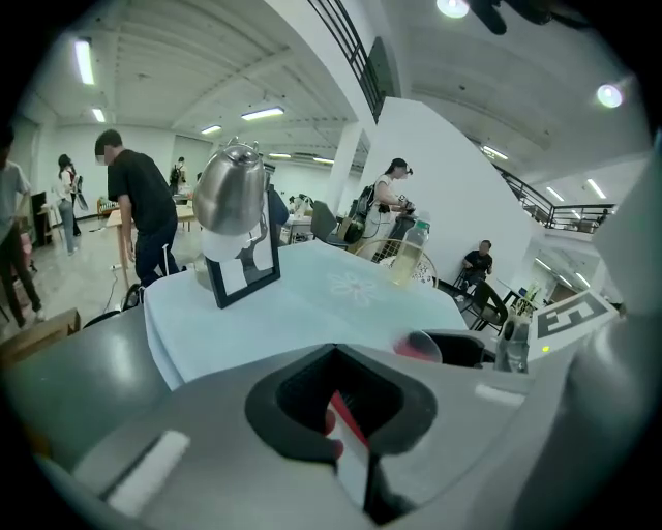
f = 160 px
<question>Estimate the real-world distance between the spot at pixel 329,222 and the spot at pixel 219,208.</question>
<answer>I get 152.0 centimeters.</answer>
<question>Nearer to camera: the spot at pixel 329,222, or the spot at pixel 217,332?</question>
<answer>It's the spot at pixel 217,332.</answer>
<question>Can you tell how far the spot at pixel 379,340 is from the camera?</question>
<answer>Its depth is about 24.6 centimeters.</answer>
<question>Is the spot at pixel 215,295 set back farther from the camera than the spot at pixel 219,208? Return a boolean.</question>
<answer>True</answer>
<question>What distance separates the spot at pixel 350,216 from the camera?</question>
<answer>Roughly 263.8 centimeters from the viewpoint.</answer>
